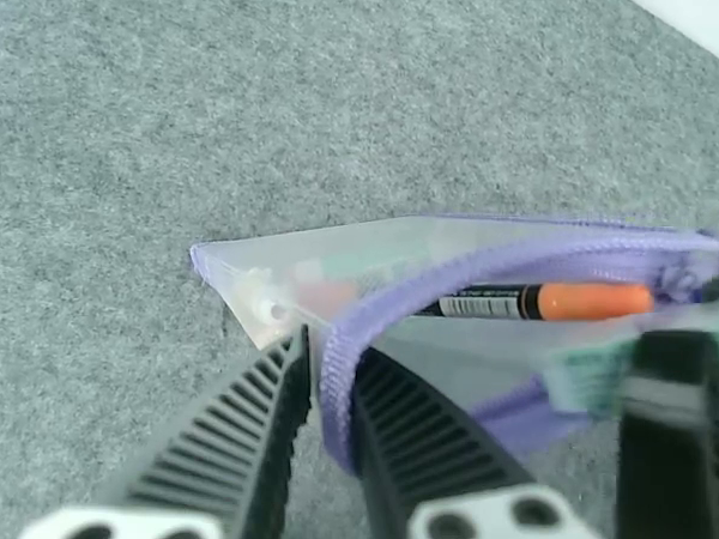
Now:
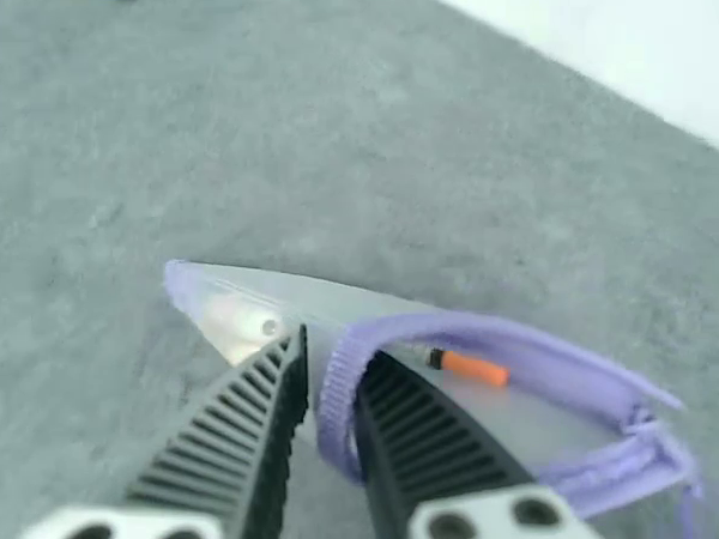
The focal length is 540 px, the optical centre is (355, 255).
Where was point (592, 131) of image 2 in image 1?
[675, 73]
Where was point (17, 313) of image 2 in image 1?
[79, 200]
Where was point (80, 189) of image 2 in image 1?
[144, 83]
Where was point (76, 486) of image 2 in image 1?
[129, 370]
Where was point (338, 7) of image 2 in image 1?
out of view
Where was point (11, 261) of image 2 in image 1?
[75, 148]
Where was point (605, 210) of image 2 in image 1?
[677, 159]
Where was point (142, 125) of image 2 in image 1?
[207, 21]
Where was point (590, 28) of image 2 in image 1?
out of view
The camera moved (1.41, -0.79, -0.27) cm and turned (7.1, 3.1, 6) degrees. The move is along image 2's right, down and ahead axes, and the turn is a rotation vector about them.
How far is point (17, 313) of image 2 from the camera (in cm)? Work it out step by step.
In image 1: (79, 200)
Lens distortion: small
With the camera's turn undone = (79, 200) rotated by (-7.1, -3.1, -6) degrees = (41, 298)
Parallax in x = 41 - 17 = 24 px
Pixels from centre = 41 - 355 = -314 px
Depth = (focal length * move right - pixels from centre * move ahead) / parallax = (540 * 1.41 - (-314) * (-0.27)) / 24 = (761.4 - 84.78) / 24 = 676.62 / 24 = 28.2 cm
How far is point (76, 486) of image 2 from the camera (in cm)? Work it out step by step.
In image 1: (129, 370)
Lens distortion: small
With the camera's turn undone = (129, 370) rotated by (-7.1, -3.1, -6) degrees = (102, 472)
Parallax in x = 102 - 76 = 26 px
Pixels from centre = 102 - 355 = -253 px
Depth = (focal length * move right - pixels from centre * move ahead) / parallax = (540 * 1.41 - (-253) * (-0.27)) / 26 = (761.4 - 68.31) / 26 = 693.09 / 26 = 26.7 cm
